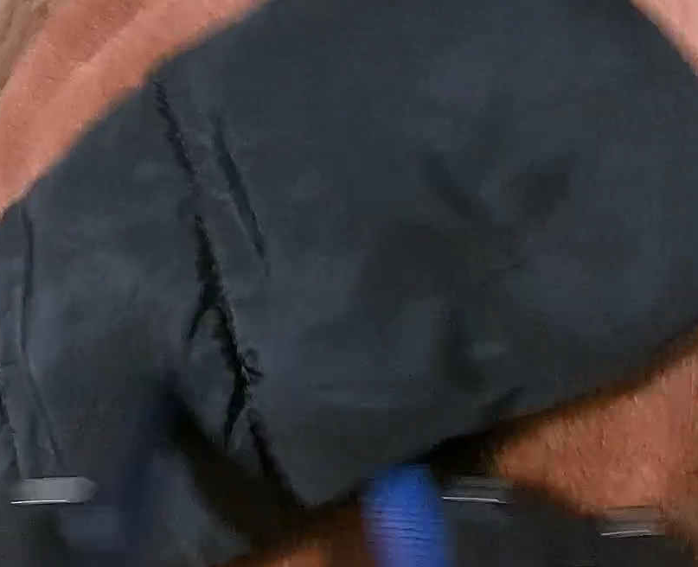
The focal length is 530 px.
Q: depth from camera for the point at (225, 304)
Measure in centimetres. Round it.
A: 12
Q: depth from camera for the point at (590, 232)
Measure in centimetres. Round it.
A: 10
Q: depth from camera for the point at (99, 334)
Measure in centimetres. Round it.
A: 13
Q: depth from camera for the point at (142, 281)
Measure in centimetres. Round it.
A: 13
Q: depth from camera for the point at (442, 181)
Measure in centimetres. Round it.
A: 11
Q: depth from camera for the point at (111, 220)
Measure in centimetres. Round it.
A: 14
